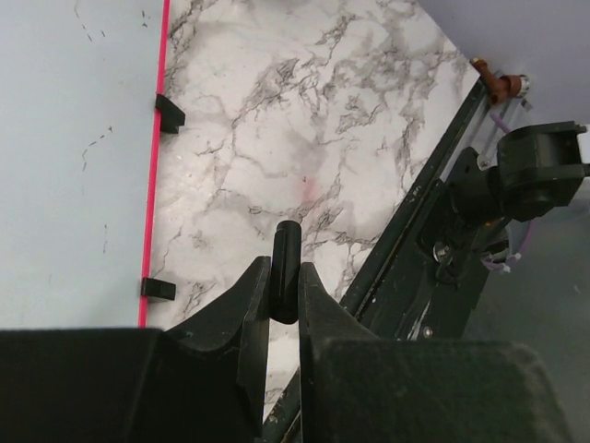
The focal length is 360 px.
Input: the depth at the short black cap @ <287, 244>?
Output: The short black cap @ <287, 244> has a depth from the camera of 14.5 cm.
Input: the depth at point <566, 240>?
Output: Point <566, 240> has a depth from the camera of 57.8 cm.
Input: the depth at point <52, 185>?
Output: Point <52, 185> has a depth from the camera of 21.8 cm.
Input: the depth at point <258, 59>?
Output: Point <258, 59> has a depth from the camera of 39.9 cm.
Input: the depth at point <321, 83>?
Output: Point <321, 83> has a depth from the camera of 43.2 cm.
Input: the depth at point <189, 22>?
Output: Point <189, 22> has a depth from the camera of 37.1 cm.
